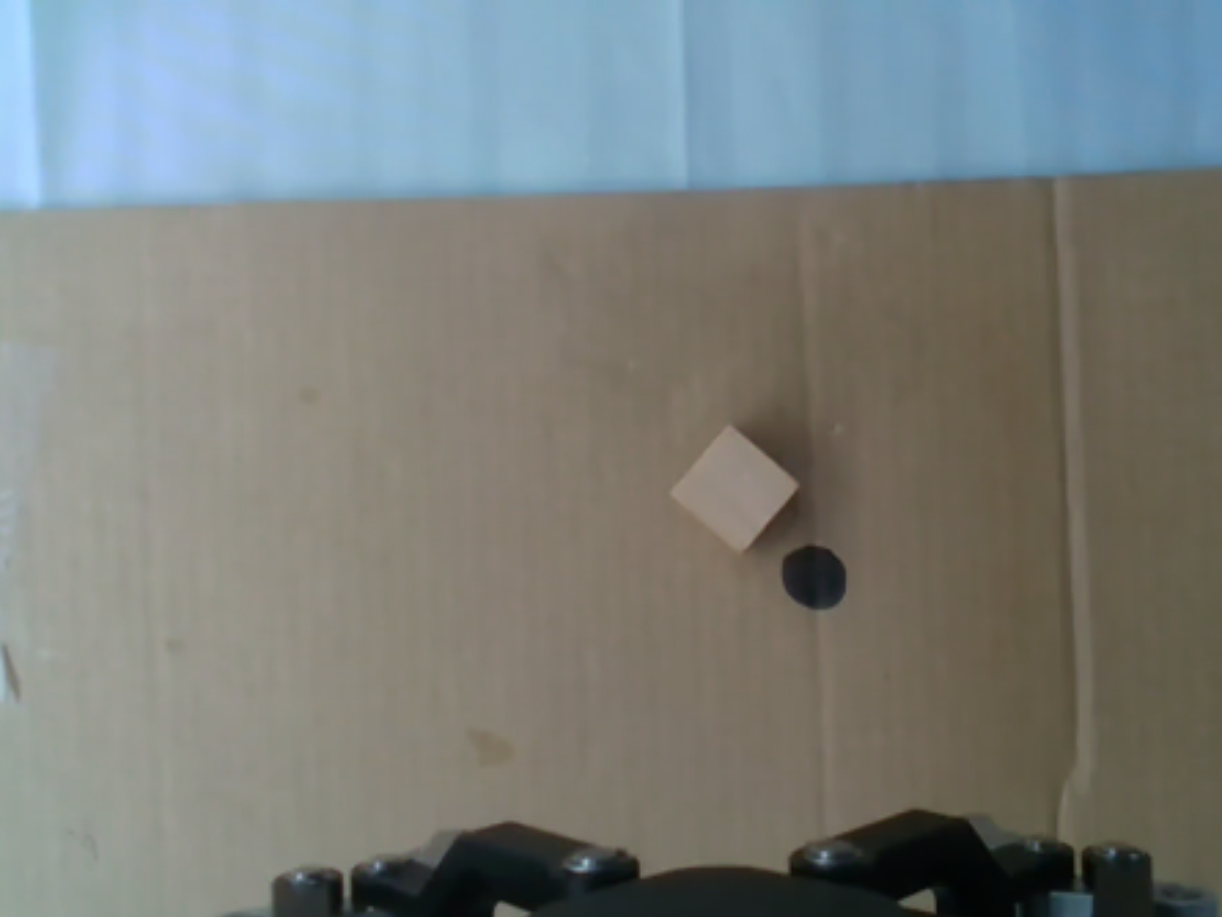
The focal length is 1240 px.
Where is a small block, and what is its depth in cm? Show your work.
Location: (737, 490)
Edges: (701, 460), (769, 519)
Size in the image = sqrt((769 - 701)^2 + (519 - 460)^2) = 90 px
Real size ≈ 2.9 cm
Depth = focal length * real size / size in the image = 1240 * 2.9 / 90 = 40.0 cm
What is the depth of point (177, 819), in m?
0.41
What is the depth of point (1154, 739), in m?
0.41
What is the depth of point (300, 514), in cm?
40.6
